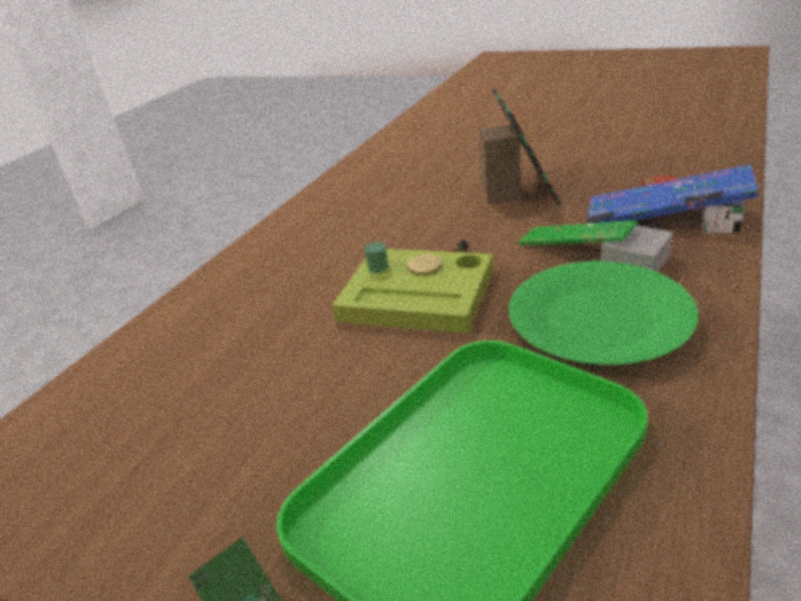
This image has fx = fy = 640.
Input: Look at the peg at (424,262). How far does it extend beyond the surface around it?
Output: 0.007 m
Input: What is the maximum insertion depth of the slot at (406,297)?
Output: 0.006 m
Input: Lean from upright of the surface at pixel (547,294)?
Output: 70 degrees
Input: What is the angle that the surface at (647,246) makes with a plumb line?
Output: 89 degrees
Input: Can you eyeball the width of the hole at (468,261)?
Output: 0.035 m
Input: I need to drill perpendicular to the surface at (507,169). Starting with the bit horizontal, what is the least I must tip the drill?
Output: 0 degrees
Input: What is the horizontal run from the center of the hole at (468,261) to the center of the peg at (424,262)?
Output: 0.057 m
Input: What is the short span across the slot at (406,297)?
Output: 0.031 m
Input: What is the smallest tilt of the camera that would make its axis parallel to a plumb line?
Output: 57 degrees
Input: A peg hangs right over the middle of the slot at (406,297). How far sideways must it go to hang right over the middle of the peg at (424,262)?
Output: 0.073 m
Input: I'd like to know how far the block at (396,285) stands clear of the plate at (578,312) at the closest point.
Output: 0.041 m
